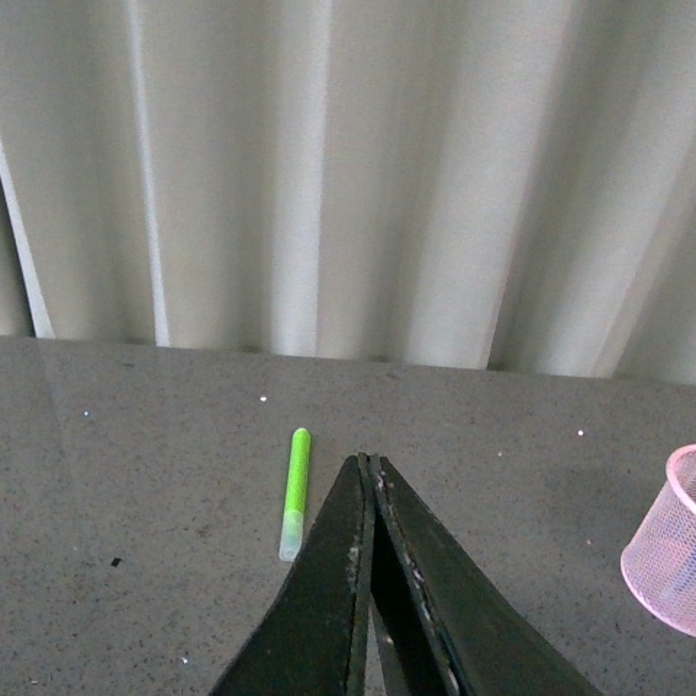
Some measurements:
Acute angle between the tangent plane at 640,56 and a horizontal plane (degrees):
84°
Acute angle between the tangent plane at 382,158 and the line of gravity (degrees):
3°
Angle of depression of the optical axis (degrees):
30°
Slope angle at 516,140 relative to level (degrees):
88°
